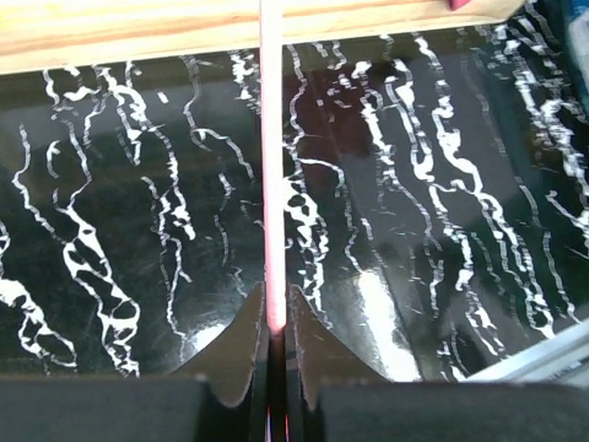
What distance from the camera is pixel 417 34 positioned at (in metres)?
0.48

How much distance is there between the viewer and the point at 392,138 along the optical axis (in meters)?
0.43

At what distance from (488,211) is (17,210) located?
1.273 ft

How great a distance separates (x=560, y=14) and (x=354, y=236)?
358 mm

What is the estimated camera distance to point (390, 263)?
1.305ft

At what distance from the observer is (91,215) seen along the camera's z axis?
0.34 metres

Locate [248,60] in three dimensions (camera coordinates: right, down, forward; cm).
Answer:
(-3.9, -13.6, 41.0)

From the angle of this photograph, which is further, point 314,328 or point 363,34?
point 363,34

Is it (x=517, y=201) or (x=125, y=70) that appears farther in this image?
(x=517, y=201)

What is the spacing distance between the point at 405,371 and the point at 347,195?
149 millimetres

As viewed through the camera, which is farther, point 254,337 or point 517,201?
point 517,201

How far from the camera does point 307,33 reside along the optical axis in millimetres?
424

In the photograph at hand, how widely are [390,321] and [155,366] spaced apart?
0.18m

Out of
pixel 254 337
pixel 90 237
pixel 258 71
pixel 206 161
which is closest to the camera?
pixel 254 337

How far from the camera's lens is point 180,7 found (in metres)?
0.35

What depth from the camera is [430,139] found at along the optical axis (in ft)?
1.47

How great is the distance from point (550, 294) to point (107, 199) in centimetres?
39.2

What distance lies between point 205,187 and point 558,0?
439 mm

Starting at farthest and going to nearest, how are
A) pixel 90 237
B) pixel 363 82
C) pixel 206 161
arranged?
pixel 363 82 > pixel 206 161 > pixel 90 237

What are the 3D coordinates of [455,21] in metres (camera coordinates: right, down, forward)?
(0.162, -0.200, 0.486)

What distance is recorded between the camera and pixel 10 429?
31mm

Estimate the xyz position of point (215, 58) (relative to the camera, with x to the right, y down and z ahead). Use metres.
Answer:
(-0.066, -0.135, 0.400)

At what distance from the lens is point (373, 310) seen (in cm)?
38.1
